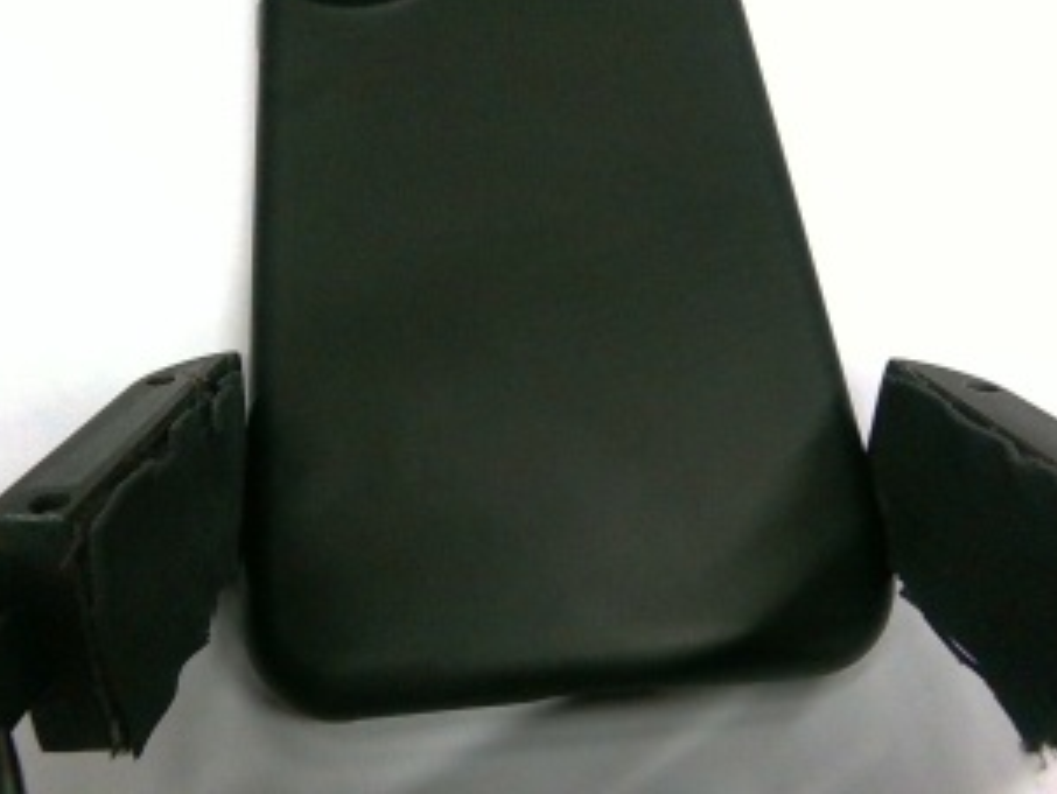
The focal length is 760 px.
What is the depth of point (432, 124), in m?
0.099
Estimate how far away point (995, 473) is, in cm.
7.0
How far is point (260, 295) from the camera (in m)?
0.093
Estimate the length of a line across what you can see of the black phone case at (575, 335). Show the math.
Physical size: about 6.8 cm
Edge pixels: (257, 335), (827, 335)
Size in pixels = 827 - 257 = 570 px
